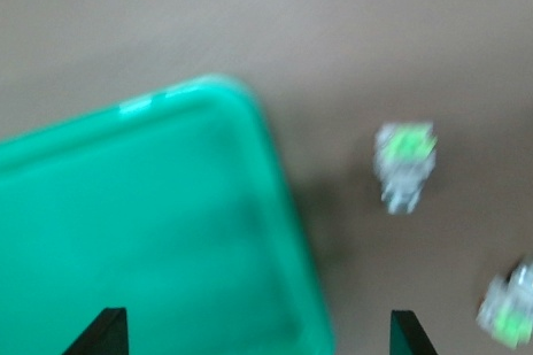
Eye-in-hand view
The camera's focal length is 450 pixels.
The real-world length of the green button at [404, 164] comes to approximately 7.8 cm.
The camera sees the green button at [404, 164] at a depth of 34.5 cm.
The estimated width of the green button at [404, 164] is 4.6 cm.
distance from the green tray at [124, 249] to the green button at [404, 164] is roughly 23.9 cm
